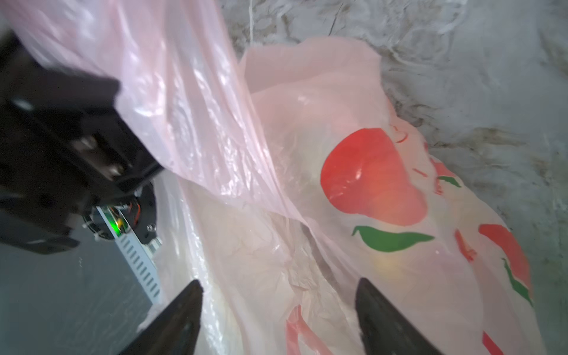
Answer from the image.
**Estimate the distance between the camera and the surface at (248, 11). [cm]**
It's about 35.9 cm away.

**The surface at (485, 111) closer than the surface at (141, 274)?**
Yes.

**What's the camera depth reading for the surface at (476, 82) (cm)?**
About 26.5 cm.

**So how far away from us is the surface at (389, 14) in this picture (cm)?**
30.0 cm.

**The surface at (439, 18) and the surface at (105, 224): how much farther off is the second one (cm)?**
It's 8.6 cm farther away.

